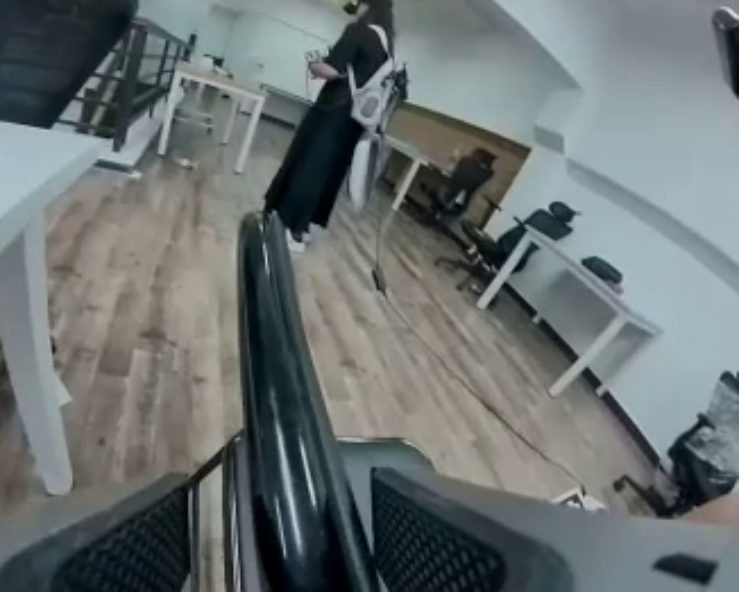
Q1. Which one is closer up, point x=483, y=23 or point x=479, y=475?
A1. point x=479, y=475

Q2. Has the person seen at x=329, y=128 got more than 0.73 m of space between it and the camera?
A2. yes

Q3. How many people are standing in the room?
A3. There is one person standing in the room.

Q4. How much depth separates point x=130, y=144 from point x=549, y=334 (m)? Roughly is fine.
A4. 1.2 m

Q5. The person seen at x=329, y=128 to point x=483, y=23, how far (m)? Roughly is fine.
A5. 4.1 m

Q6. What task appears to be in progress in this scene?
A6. No specific task is clear, although someone is standing in an office-like room and appears to be holding something.

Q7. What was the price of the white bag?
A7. The photo cannot show its price.

